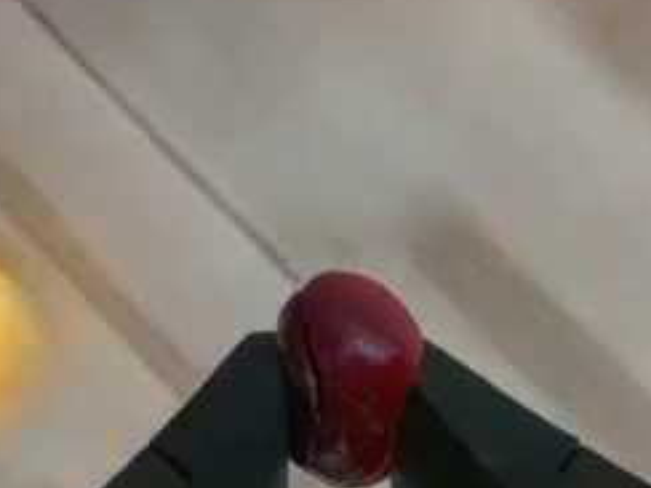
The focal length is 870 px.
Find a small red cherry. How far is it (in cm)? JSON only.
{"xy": [350, 342], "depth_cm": 9.2}
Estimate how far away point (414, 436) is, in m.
0.090
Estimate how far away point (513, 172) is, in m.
0.208
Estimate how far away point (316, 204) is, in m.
0.219
